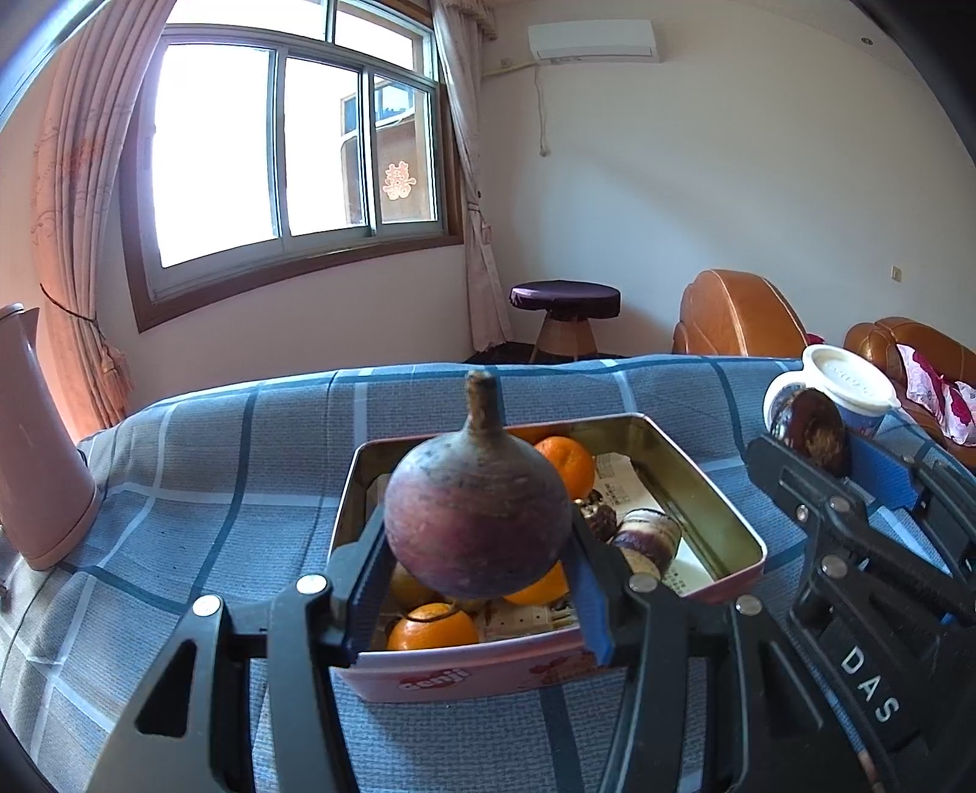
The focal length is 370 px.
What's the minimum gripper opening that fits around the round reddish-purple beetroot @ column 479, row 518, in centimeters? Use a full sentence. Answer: Edge to edge, the round reddish-purple beetroot @ column 479, row 518 spans 4.7 centimeters.
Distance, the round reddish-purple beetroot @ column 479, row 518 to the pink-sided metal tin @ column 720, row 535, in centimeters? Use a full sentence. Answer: The real-world distance between the round reddish-purple beetroot @ column 479, row 518 and the pink-sided metal tin @ column 720, row 535 is approximately 16.3 centimeters.
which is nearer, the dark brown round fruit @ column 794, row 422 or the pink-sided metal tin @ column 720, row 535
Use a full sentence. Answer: Checking the dark brown round fruit @ column 794, row 422 against the pink-sided metal tin @ column 720, row 535, the one with less depth is the dark brown round fruit.
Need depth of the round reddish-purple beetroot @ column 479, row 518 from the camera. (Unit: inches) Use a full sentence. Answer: The depth of the round reddish-purple beetroot @ column 479, row 518 is 3.3 inches.
